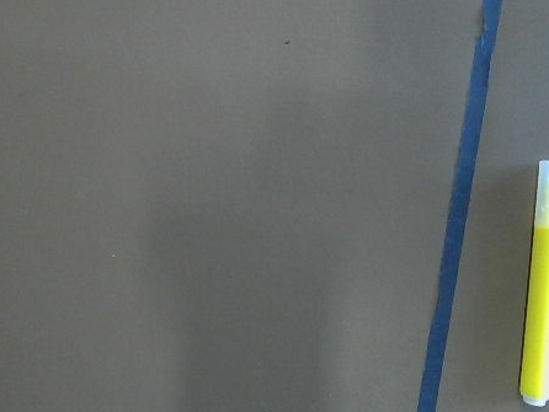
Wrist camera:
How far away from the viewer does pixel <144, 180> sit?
Roughly 13.6 inches from the viewpoint.
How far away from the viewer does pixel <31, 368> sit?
Roughly 14.3 inches from the viewpoint.
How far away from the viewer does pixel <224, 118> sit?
Roughly 13.2 inches from the viewpoint.
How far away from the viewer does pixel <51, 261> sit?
Roughly 14.1 inches from the viewpoint.
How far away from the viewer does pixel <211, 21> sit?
Roughly 13.2 inches from the viewpoint.
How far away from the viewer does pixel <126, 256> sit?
Roughly 13.7 inches from the viewpoint.
